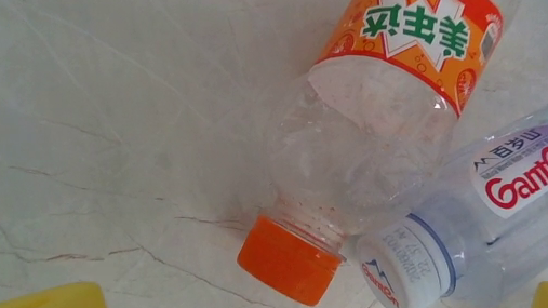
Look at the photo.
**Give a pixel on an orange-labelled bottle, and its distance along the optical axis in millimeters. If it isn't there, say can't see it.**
(408, 67), 121 mm

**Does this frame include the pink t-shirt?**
No

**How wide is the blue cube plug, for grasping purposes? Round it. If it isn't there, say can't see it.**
can't see it

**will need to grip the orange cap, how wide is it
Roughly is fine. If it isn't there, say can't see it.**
16 mm

